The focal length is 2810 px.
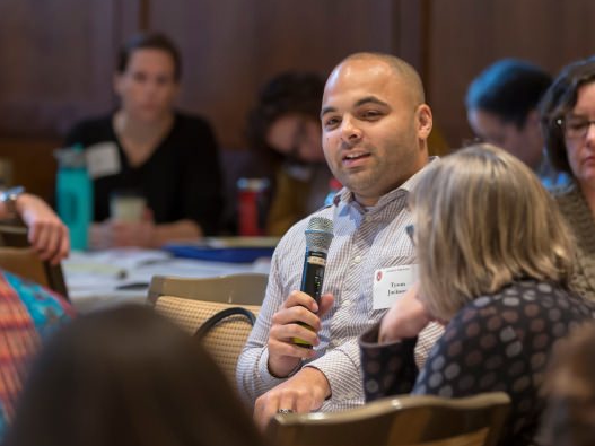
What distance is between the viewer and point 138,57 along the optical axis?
39.9 ft

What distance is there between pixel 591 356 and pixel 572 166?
14.9ft

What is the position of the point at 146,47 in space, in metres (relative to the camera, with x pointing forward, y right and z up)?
(12.23, -0.66, 0.76)

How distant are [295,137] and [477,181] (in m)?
7.30

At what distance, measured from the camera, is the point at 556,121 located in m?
7.69

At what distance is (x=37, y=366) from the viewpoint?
97.1 inches

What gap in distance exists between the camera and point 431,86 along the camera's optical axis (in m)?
12.8

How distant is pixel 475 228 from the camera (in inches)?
182

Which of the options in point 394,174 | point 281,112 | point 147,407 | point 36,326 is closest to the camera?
point 147,407

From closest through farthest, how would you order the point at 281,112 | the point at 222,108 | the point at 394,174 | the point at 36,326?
the point at 36,326 < the point at 394,174 < the point at 281,112 < the point at 222,108

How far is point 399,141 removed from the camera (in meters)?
6.22

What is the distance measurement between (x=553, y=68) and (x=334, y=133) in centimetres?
606

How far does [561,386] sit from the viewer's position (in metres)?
3.20

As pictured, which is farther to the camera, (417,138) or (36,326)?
(417,138)

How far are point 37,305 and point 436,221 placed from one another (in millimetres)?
686

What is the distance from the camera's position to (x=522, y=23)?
12368 mm

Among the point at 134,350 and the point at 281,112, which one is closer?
the point at 134,350

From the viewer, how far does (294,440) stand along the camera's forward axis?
411cm

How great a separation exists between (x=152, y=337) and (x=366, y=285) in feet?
11.9

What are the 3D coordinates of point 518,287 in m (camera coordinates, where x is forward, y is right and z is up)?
(4.57, 0.36, -0.10)

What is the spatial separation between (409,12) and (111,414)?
10581 mm

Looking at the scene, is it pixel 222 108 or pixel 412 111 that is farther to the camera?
pixel 222 108

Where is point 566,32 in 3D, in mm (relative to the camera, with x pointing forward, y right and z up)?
(12162, 1157, 822)
